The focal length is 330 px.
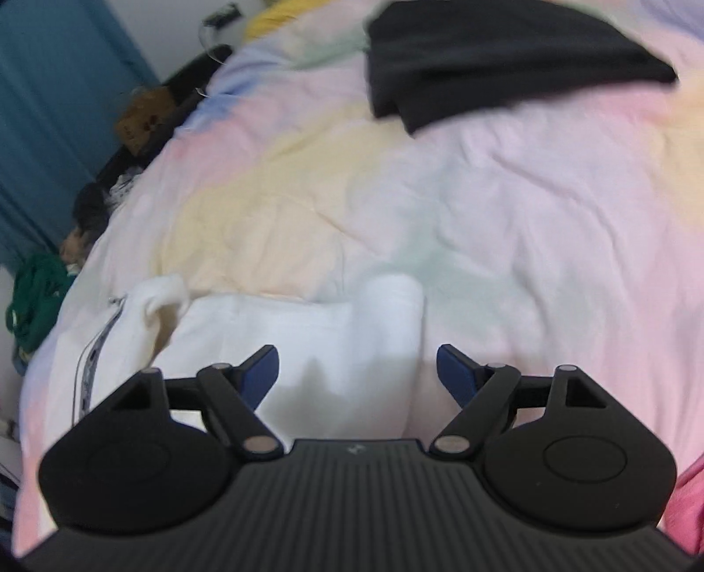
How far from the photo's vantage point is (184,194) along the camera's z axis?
0.434m

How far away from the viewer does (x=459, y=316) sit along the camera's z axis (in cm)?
18.9

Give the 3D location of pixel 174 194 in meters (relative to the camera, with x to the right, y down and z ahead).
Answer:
(-0.292, -0.129, 0.449)

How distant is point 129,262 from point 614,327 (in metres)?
0.548

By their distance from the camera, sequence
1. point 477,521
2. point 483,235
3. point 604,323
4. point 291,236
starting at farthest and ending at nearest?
point 291,236 → point 483,235 → point 604,323 → point 477,521

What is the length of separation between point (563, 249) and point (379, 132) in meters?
0.224

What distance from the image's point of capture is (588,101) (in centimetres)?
23.9

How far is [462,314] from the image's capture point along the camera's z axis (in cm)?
18.9

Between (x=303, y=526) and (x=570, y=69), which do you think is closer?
(x=303, y=526)

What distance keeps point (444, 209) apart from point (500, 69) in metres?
0.174

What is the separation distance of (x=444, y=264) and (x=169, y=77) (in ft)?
6.748

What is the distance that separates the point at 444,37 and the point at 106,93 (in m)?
1.834

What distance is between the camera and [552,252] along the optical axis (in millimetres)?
185

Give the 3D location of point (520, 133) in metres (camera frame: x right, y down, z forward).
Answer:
(0.144, -0.127, 0.247)

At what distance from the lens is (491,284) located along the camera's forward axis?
0.192 metres

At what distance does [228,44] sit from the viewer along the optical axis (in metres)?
1.154

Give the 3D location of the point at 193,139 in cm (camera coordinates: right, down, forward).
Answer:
(-33.0, -27.4, 55.5)

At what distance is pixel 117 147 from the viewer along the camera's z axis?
129.4cm

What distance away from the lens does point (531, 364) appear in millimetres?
157

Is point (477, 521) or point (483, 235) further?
point (483, 235)

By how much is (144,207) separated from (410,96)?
463mm

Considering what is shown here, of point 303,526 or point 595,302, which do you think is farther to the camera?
point 595,302

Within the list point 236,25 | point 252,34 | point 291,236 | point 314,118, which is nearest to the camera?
point 291,236
